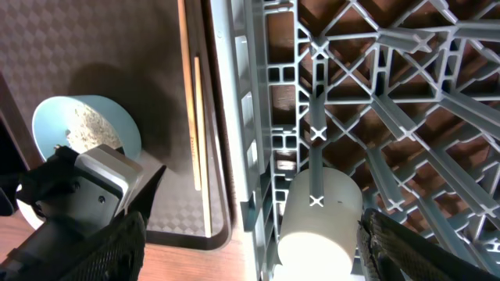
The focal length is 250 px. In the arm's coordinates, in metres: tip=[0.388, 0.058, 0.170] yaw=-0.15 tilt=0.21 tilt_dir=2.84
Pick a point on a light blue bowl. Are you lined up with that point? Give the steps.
Light blue bowl: at (55, 112)
Where the gripper would land: (285, 107)
Gap right in the picture ≈ -0.263 m
Gap up in the picture ≈ -0.017 m
Picture right, in the arm's axes = (cos(yaw), sin(yaw)) = (cos(-0.15), sin(-0.15)) = (0.989, -0.149)
Picture up, in the arm's axes = (-sin(yaw), cos(yaw)) = (0.149, 0.989)
Move = gap right × picture right + gap up × picture up = -0.263 × (0.989, -0.149) + (-0.017) × (0.149, 0.989) = (-0.263, 0.022) m
New position = tip + move = (0.388, 0.058) + (-0.263, 0.022) = (0.125, 0.080) m
Length of the move = √((-0.263)² + 0.022²) = 0.264 m
Lined up (within 0.02 m)? 0.264 ≥ 0.02, so no
